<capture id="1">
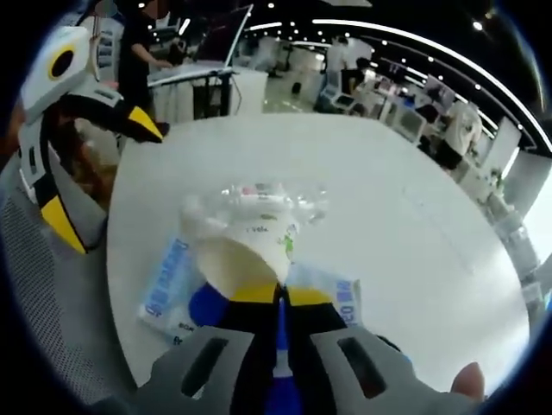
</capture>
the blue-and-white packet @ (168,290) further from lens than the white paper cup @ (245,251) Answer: Yep
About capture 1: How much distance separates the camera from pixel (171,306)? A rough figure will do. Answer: Around 132 mm
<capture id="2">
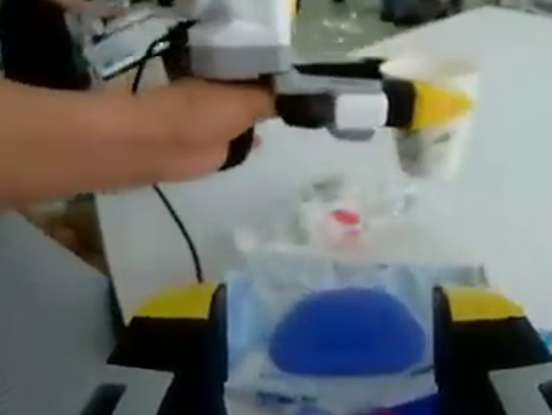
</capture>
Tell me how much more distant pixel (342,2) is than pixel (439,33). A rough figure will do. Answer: Around 3657 mm
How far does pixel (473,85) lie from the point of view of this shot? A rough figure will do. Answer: Around 210 mm
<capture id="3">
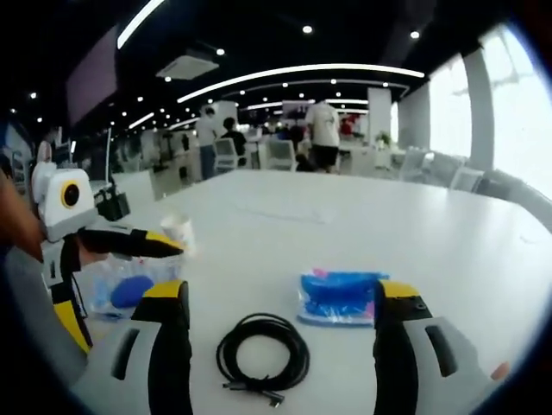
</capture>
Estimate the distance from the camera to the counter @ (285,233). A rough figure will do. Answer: Around 443 mm
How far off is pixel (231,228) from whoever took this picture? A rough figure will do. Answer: Around 480 mm
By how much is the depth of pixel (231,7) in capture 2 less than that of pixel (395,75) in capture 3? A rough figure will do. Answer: 3170 mm
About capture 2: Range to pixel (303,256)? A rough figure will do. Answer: Around 322 mm
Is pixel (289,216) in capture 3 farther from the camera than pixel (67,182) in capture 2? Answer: Yep
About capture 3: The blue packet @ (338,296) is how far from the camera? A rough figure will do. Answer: Around 229 mm
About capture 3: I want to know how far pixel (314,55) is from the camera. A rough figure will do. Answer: Around 2866 mm
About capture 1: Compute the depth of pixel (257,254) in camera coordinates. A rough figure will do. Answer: Around 114 mm
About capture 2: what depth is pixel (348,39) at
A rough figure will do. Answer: Around 3145 mm
